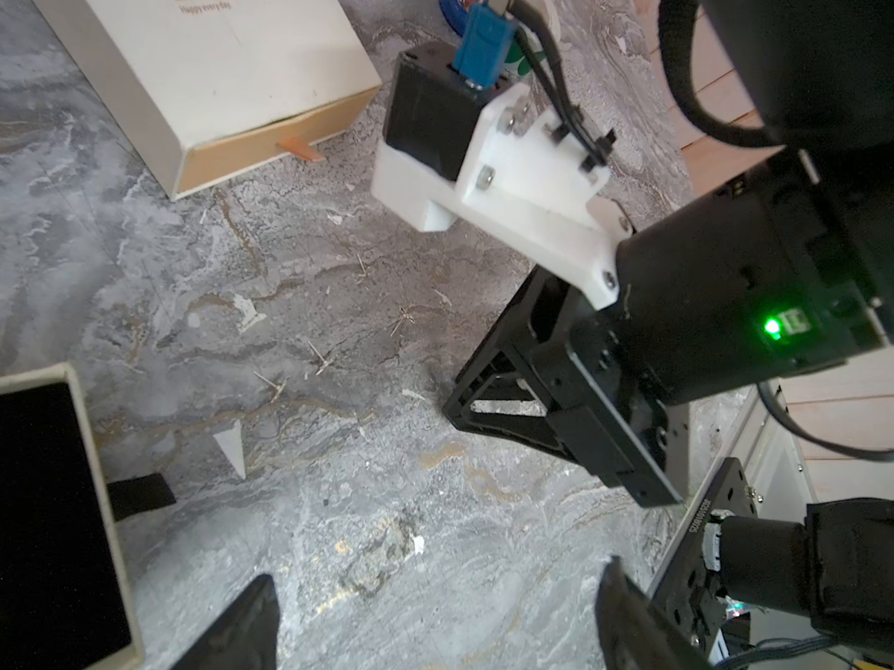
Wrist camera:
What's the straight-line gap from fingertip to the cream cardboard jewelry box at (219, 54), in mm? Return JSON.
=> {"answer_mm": 164}
